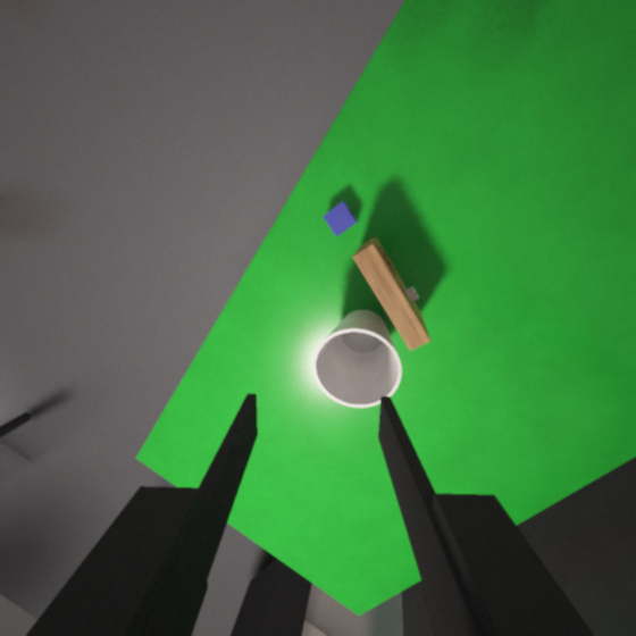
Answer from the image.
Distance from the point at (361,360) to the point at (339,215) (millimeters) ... 184
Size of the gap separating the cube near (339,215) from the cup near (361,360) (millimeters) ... 95
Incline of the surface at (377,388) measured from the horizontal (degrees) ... 82
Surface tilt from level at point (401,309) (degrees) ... 0
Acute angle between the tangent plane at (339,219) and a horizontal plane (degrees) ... 0
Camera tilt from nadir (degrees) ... 23
